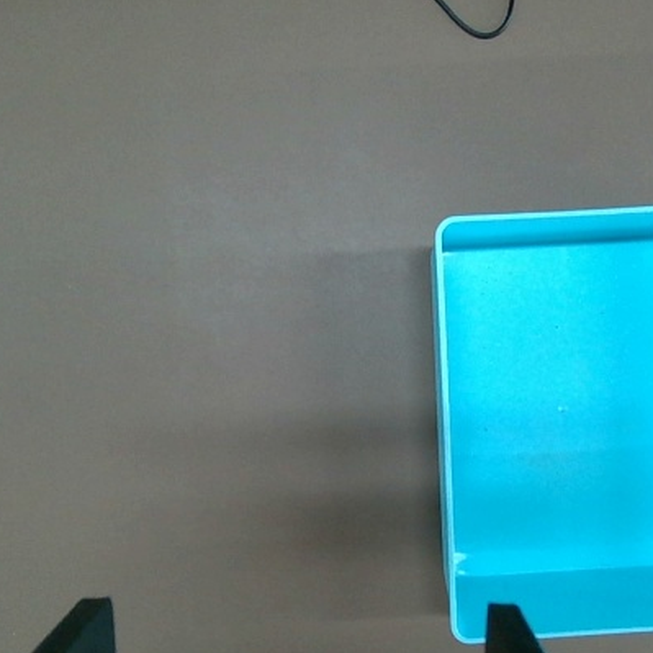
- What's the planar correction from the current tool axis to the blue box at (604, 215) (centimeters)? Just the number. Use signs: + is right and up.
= 20.0, 15.0
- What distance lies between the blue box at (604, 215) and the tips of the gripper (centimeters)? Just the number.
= 39.8
